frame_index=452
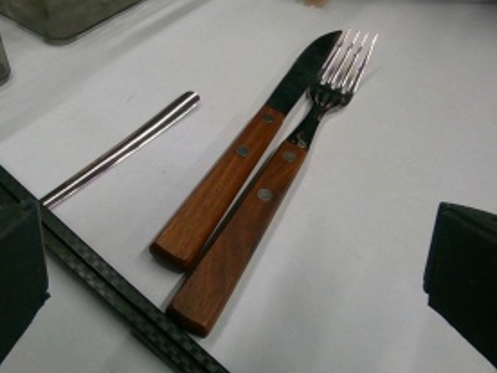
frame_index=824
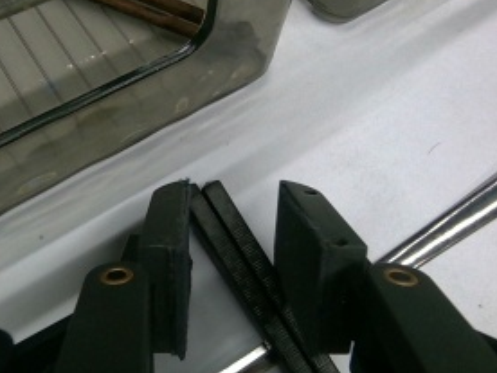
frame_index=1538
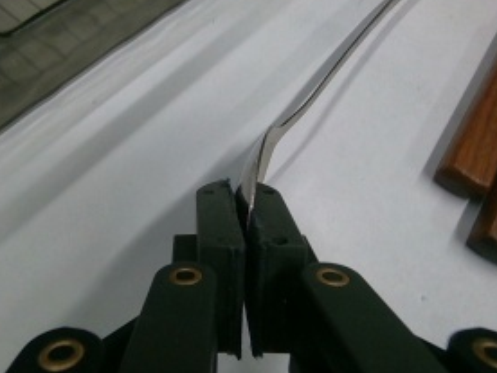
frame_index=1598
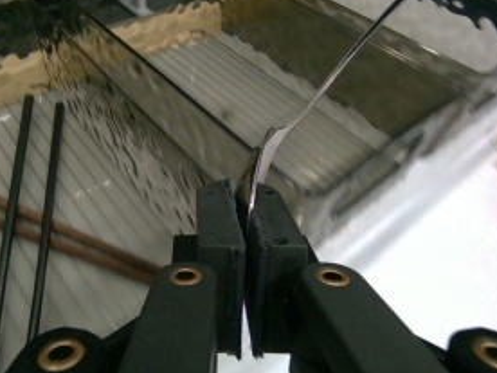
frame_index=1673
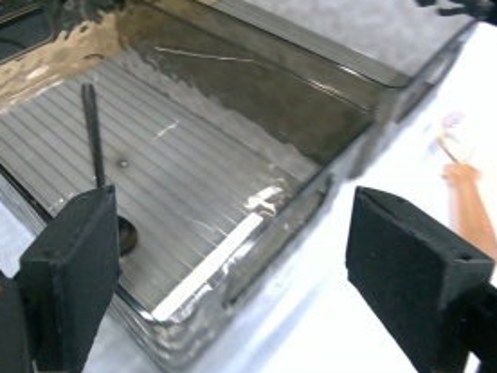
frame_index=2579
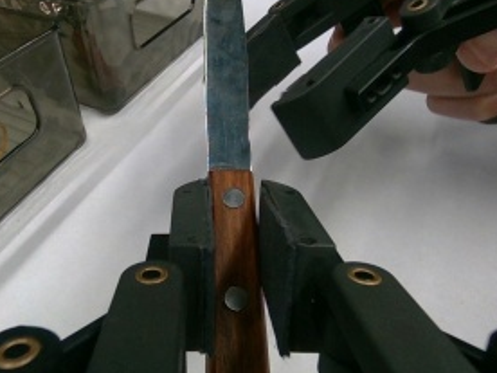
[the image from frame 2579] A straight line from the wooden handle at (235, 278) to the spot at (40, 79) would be 16.2 cm long.
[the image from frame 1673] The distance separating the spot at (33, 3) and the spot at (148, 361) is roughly 26.8 cm.
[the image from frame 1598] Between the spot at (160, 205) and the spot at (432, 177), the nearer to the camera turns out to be the spot at (160, 205).
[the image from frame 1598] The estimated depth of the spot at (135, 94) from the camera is 25.1 cm.
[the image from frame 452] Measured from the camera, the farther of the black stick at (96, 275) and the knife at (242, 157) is the knife.
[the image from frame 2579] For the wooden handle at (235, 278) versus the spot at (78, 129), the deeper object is the spot at (78, 129).
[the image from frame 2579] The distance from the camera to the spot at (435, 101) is 20.3 cm.
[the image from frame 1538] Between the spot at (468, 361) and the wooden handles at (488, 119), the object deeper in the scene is the wooden handles at (488, 119).
